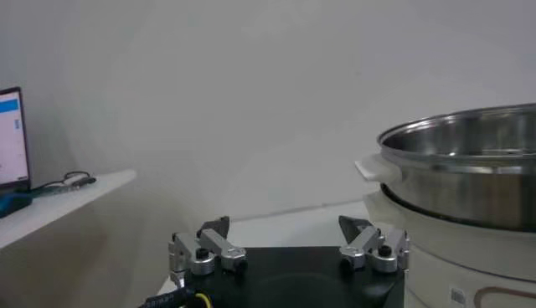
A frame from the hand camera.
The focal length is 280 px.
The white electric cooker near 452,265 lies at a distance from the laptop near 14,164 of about 0.893 m.
